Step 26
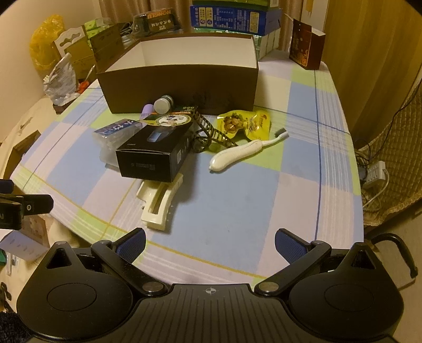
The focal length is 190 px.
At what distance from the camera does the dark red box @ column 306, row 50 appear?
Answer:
0.49 m
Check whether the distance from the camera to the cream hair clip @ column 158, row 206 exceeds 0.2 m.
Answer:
yes
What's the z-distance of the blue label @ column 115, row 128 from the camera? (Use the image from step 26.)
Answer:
0.30 m
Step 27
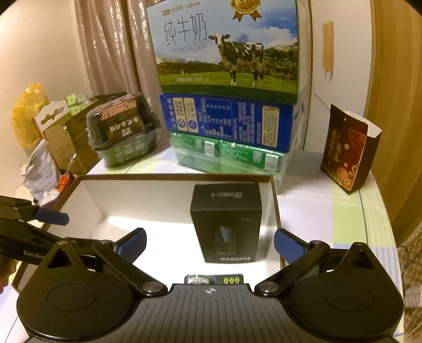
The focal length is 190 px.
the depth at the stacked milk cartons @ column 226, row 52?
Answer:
0.26 m
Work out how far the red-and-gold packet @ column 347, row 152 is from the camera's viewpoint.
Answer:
0.32 m
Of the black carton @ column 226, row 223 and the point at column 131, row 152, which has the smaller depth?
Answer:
the black carton @ column 226, row 223
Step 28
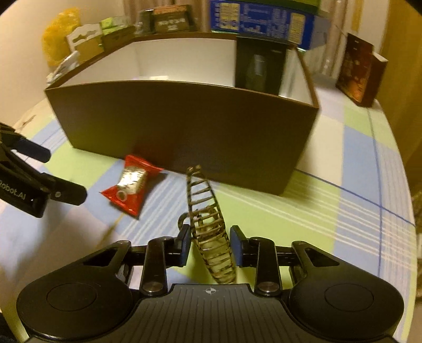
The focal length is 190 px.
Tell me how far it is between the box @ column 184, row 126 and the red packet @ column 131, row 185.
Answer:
0.08 m
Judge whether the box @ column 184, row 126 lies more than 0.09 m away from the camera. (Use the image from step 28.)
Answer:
yes
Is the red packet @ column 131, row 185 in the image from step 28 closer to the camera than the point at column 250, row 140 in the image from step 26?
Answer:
yes
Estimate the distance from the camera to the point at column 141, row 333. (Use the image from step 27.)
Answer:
0.04 m
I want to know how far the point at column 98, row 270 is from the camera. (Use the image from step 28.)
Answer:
0.06 m
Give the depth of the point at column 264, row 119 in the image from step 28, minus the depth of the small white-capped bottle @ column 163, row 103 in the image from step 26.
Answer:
-0.21 m
